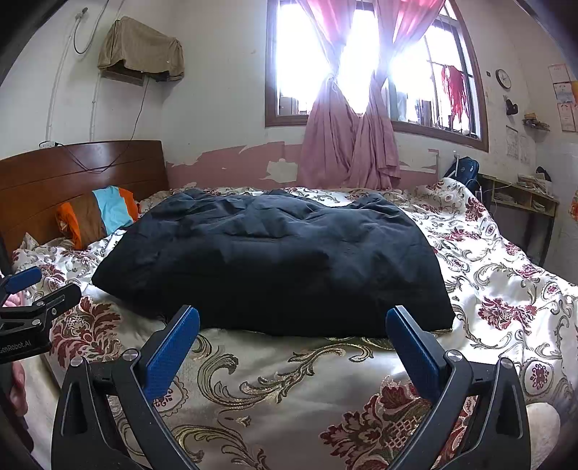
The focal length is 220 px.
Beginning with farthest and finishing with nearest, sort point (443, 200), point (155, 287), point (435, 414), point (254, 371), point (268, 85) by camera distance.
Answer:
point (268, 85)
point (443, 200)
point (155, 287)
point (254, 371)
point (435, 414)

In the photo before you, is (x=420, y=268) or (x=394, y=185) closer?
(x=420, y=268)

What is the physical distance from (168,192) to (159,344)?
5.807 feet

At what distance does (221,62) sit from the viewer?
130.7 centimetres

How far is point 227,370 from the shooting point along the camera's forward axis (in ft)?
0.656

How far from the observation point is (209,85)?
139.9 centimetres

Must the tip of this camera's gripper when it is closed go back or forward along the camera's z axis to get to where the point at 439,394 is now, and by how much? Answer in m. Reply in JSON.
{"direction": "back", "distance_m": 0.079}

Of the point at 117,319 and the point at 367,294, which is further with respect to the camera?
the point at 117,319

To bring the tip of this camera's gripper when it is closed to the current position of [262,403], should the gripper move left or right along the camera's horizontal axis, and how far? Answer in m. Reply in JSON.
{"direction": "left", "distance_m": 0.029}

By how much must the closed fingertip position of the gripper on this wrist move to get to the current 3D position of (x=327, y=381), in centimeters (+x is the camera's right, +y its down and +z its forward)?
(3.2, 8.9, 5.0)

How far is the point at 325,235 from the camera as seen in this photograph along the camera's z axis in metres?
0.275

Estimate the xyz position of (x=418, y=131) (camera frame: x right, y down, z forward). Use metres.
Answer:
(0.902, -0.827, 1.270)

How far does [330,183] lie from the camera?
1.469m

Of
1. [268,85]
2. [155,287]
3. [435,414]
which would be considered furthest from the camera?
[268,85]

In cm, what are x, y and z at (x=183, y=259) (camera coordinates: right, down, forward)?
(-13.4, 1.6, 25.3)

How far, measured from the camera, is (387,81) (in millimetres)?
1195

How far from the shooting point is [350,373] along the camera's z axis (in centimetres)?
18.2

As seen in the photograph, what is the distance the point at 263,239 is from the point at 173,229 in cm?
16.9

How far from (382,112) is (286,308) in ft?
5.015

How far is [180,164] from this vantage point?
1.670m

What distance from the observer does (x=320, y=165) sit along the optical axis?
144.1 centimetres

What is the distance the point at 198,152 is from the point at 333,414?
1902mm

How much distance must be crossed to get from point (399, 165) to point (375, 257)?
1419 mm

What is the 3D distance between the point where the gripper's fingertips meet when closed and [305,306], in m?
0.100

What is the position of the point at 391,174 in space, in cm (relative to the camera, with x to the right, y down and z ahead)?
(66.8, -48.8, 135.2)

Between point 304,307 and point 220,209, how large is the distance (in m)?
0.219
